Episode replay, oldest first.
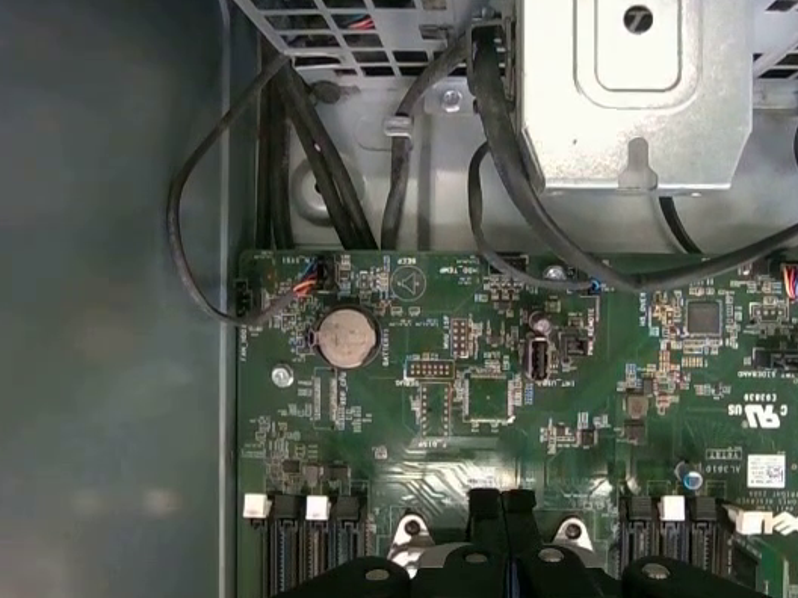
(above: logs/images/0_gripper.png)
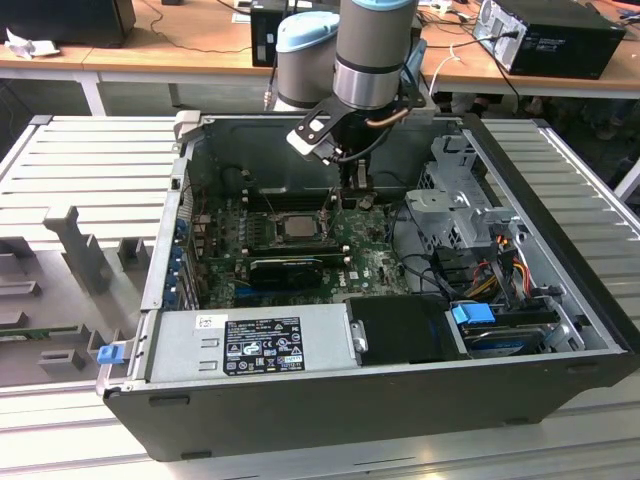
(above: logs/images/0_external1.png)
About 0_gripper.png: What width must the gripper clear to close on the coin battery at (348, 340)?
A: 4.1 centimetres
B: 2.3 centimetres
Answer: B
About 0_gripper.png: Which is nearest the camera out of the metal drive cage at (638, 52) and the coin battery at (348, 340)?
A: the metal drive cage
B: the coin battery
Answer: A
